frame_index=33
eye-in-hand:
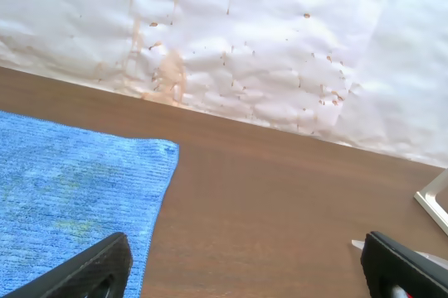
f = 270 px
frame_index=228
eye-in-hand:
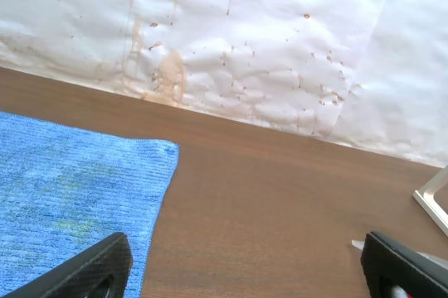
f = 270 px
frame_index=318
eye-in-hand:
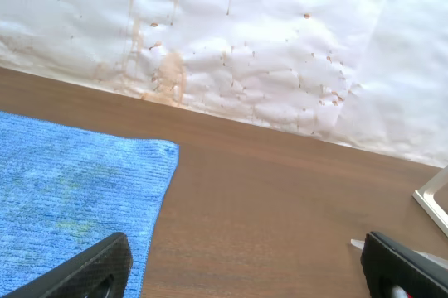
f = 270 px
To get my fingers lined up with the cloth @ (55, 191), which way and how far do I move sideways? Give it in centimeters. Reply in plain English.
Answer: Best guess: 22.4 centimeters to the left.
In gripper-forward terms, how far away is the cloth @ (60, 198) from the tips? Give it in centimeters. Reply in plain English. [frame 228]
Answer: About 16.1 centimeters, forward only.
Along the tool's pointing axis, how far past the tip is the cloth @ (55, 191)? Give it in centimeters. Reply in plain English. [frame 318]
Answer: 16.9 centimeters along the approach axis.
